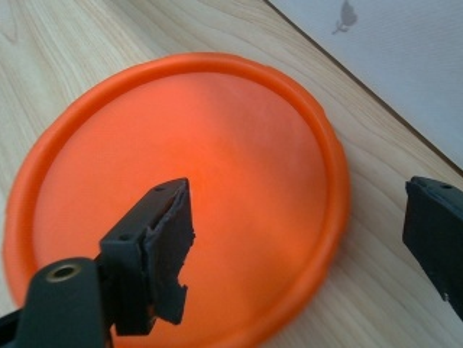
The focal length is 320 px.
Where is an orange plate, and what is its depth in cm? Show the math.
Pixel: (200, 116)
Edges: (9, 200), (347, 200)
Size in the image = 347 − 9 = 338 px
True size ≈ 16.6 cm
Distance = focal length × true size / size in the image = 320 × 16.6 / 338 = 15.7 cm
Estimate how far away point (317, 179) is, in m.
0.154
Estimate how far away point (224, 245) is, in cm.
14.4
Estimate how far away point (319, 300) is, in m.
0.133
